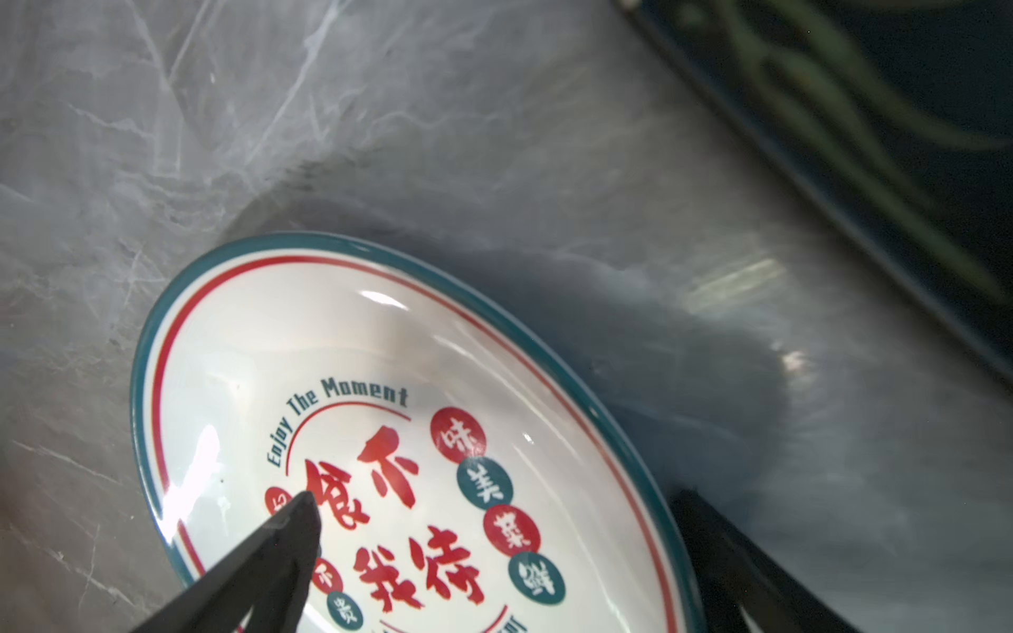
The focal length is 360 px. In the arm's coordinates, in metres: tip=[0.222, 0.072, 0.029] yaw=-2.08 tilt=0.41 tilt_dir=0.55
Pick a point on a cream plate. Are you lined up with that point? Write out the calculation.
Cream plate: at (328, 372)
Spot straight below the gripper: (501, 485)
Offset right in the image ≈ -0.057 m
Offset up in the image ≈ 0.024 m
Image right, in the arm's axes = (cos(yaw), sin(yaw)) = (cos(-2.08), sin(-2.08)) = (-0.487, -0.873)
Image up, in the arm's axes = (-sin(yaw), cos(yaw)) = (0.873, -0.487)
Move = offset right × image right + offset up × image up = -0.057 × (-0.487, -0.873) + 0.024 × (0.873, -0.487) = (0.049, 0.038) m
Target = tip + move = (0.222, 0.072) + (0.049, 0.038) = (0.271, 0.110) m
Length of the move = √(0.049² + 0.038²) = 0.062 m
Lined up (within 0.02 m)? 0.062 ≥ 0.02, so no
